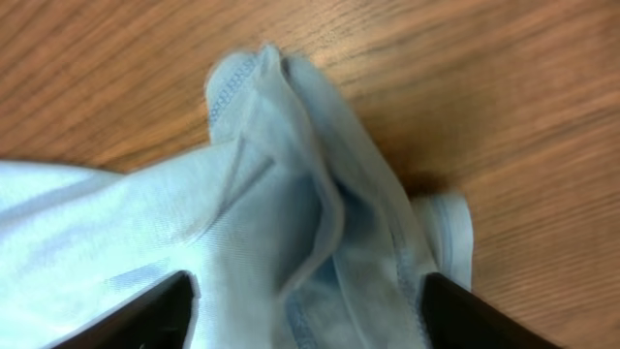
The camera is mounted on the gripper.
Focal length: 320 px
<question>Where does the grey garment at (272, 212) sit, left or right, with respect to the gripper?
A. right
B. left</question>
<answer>B.</answer>
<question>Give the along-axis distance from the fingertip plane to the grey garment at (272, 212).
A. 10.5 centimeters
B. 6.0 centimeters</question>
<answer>B.</answer>
